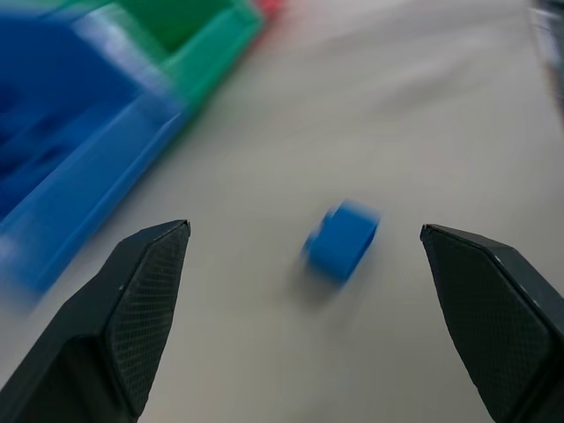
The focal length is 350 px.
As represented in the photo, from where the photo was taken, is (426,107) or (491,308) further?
(426,107)

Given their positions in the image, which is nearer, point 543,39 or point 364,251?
point 364,251

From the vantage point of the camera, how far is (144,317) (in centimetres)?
6.9

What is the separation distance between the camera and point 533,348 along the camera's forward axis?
6.0cm

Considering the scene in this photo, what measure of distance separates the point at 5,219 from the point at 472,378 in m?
0.165

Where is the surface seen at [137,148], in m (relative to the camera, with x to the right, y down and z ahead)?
(-0.075, -0.034, 0.181)

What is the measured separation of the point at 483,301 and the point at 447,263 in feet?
0.055

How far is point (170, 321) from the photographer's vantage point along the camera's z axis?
0.085m

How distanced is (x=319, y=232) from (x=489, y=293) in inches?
3.60

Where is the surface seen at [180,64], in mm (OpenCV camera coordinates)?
(-61, -90, 208)

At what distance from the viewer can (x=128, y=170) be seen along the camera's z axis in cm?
17.4

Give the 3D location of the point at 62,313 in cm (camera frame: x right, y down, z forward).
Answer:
(-3.8, 1.8, 6.0)

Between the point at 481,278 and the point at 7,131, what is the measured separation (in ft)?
0.932

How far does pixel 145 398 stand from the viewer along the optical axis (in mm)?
69

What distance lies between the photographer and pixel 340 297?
14.2 cm

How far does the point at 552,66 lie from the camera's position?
0.234 metres

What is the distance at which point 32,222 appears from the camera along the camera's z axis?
140 mm

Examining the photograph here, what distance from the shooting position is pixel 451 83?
0.770 feet

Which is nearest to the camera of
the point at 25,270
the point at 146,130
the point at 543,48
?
the point at 25,270

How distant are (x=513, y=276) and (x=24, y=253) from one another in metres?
0.162

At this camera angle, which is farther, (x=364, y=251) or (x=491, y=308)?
(x=364, y=251)

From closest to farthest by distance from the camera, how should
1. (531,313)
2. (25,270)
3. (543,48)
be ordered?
(531,313) < (25,270) < (543,48)
